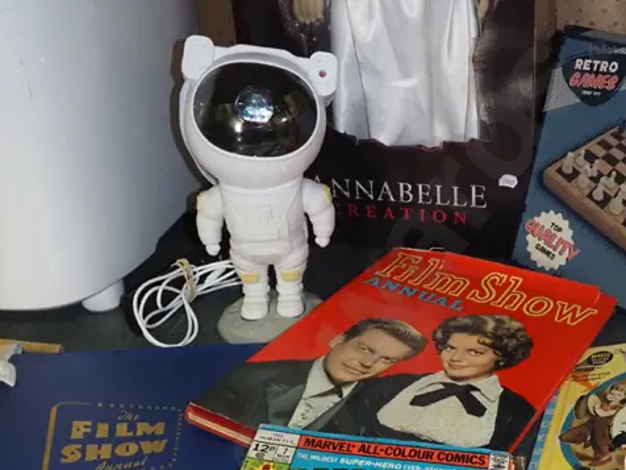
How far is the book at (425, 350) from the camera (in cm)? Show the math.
Edges: (188, 420), (612, 302)
Actual size ~ 33.7 cm
Apparent size = sqrt((612 - 188)**2 + (420 - 302)**2) = 440 px
Focal length ~ 930 px
Depth = focal length * actual size / apparent size = 930 * 33.7 / 440 = 71.2 cm
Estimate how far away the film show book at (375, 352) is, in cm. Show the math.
Edges: (187, 417), (613, 304)
Actual size ~ 33.8 cm
Apparent size = sqrt((613 - 187)**2 + (417 - 304)**2) = 441 px
Depth = focal length * actual size / apparent size = 930 * 33.8 / 441 = 71.3 cm
